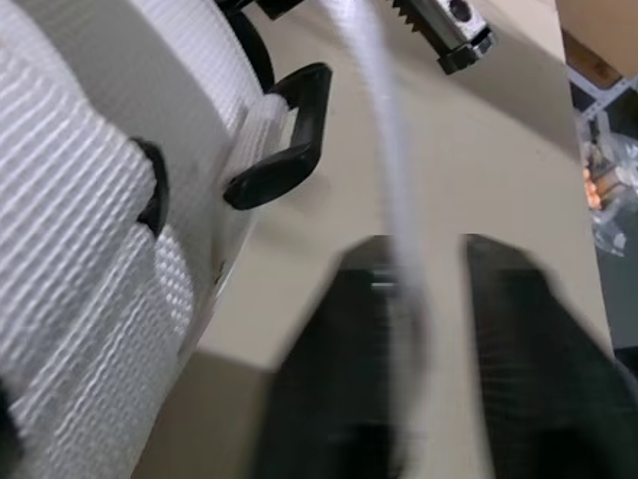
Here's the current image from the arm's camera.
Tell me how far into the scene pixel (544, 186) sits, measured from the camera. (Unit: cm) 21.1 cm
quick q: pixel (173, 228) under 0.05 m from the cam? no
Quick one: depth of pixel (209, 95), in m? 0.088 m
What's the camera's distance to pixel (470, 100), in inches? 8.5 in
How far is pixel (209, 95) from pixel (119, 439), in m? 0.049 m
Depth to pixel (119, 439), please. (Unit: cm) 7.3 cm
